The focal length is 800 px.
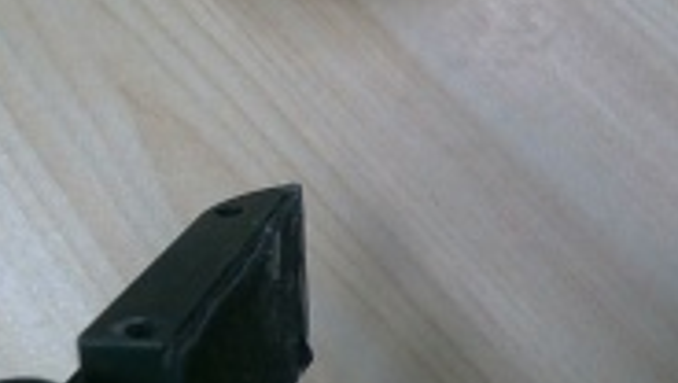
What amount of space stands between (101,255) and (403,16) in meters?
0.062

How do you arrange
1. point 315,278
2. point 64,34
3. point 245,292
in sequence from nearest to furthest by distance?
point 245,292
point 315,278
point 64,34

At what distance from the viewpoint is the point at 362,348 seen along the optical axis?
0.122 meters

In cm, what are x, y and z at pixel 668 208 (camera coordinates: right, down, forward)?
(5.1, 0.3, 11.8)

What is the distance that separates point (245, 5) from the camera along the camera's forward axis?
0.471 ft

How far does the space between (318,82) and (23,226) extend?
5.2 centimetres

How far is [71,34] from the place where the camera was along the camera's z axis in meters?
0.148

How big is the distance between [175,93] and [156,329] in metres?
0.080

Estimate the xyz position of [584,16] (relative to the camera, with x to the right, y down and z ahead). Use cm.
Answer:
(4.1, -3.0, 13.0)

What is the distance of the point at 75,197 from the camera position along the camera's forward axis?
0.139 m

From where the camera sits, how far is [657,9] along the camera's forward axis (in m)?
0.128

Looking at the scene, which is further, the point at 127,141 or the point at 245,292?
the point at 127,141

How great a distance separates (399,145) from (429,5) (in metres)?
0.026

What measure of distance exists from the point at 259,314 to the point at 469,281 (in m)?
0.049

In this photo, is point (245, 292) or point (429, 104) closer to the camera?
point (245, 292)

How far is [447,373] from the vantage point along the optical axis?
0.387ft

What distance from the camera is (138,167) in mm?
138

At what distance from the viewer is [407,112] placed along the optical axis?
131mm

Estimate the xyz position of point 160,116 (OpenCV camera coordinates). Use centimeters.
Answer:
(-2.9, -1.3, 14.0)

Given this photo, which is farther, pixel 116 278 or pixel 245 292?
pixel 116 278

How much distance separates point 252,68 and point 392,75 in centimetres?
2.4

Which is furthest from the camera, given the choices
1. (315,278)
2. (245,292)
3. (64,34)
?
(64,34)

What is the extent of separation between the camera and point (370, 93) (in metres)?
0.134
